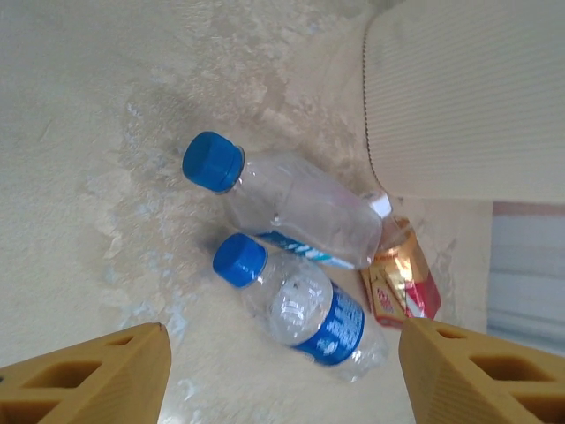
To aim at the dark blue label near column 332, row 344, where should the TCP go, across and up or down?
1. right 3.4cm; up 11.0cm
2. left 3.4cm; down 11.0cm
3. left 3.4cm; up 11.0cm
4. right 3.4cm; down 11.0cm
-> 4. right 3.4cm; down 11.0cm
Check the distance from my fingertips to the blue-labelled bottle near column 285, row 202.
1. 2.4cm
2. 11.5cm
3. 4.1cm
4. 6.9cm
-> 2. 11.5cm
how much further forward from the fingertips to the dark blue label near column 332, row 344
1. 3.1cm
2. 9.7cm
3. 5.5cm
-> 2. 9.7cm
